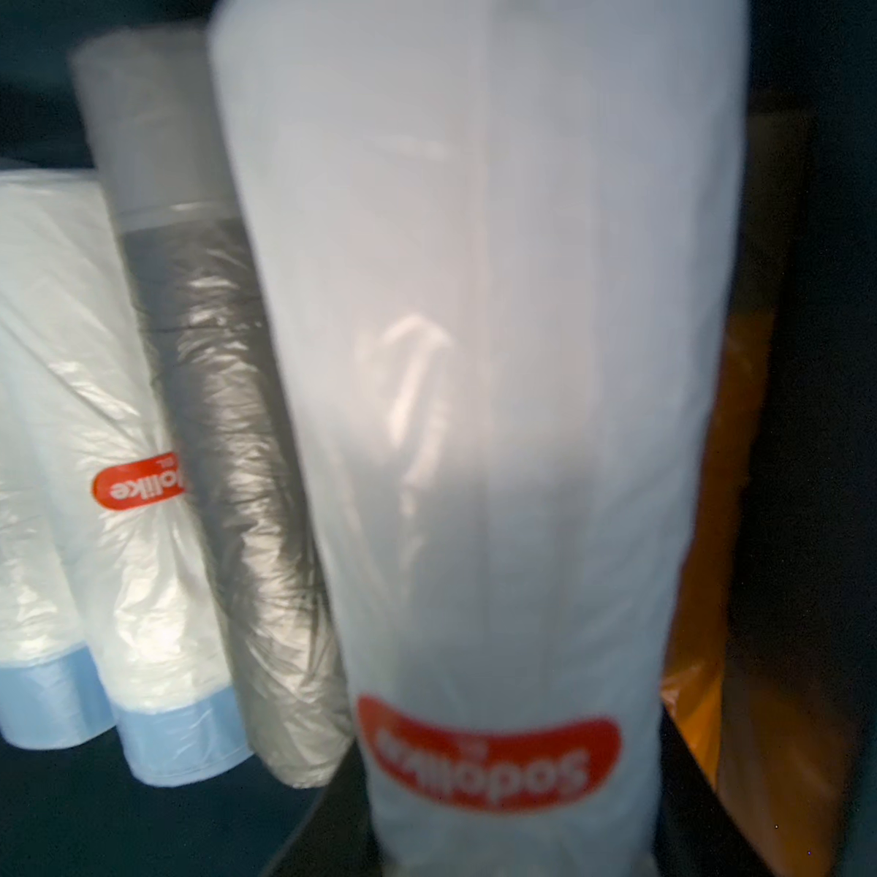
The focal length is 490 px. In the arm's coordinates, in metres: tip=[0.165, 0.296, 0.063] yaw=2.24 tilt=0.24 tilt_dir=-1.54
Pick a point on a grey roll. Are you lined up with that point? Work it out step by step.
Grey roll: at (143, 86)
Spot straight below the gripper: (520, 675)
Gap right in the image ≈ -0.072 m
Gap up in the image ≈ 0.103 m
Image right, in the arm's axes = (cos(yaw), sin(yaw)) = (cos(2.24), sin(2.24)) = (-0.620, 0.784)
Image up, in the arm's axes = (-sin(yaw), cos(yaw)) = (-0.784, -0.620)
Move = gap right * image right + gap up * image up = -0.072 * (-0.620, 0.784) + 0.103 * (-0.784, -0.620) = (-0.036, -0.120) m
New position = tip + move = (0.165, 0.296) + (-0.036, -0.120) = (0.129, 0.176) m
Length of the move = sqrt((-0.036)^2 + (-0.120)^2) = 0.125 m
Lined up (within 0.02 m)? 0.125 >= 0.02, so no
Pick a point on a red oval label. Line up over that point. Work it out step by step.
Red oval label: at (441, 775)
Spot straight below the gripper: (520, 675)
Gap right in the image ≈ -0.005 m
Gap up in the image ≈ 0.022 m (measured parallel to the ground, though from here the point appears below the landing spot)
Image right, in the arm's axes = (cos(yaw), sin(yaw)) = (cos(2.24), sin(2.24)) = (-0.620, 0.784)
Image up, in the arm's axes = (-sin(yaw), cos(yaw)) = (-0.784, -0.620)
Move = gap right * image right + gap up * image up = -0.005 * (-0.620, 0.784) + 0.022 * (-0.784, -0.620) = (-0.014, -0.018) m
New position = tip + move = (0.165, 0.296) + (-0.014, -0.018) = (0.151, 0.278) m
Length of the move = sqrt((-0.014)^2 + (-0.018)^2) = 0.023 m
Lined up to begin with (within 0.02 m)? 0.023 >= 0.02, so no
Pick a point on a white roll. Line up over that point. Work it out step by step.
White roll: at (31, 235)
Spot straight below the gripper: (520, 675)
Gap right in the image ≈ -0.105 m
Gap up in the image ≈ 0.080 m
Image right, in the arm's axes = (cos(yaw), sin(yaw)) = (cos(2.24), sin(2.24)) = (-0.620, 0.784)
Image up, in the arm's axes = (-sin(yaw), cos(yaw)) = (-0.784, -0.620)
Move = gap right * image right + gap up * image up = -0.105 * (-0.620, 0.784) + 0.080 * (-0.784, -0.620) = (0.002, -0.132) m
New position = tip + move = (0.165, 0.296) + (0.002, -0.132) = (0.167, 0.164) m
Length of the move = sqrt(0.002^2 + (-0.132)^2) = 0.132 m
Lined up to begin with (within 0.02 m)? 0.132 >= 0.02, so no
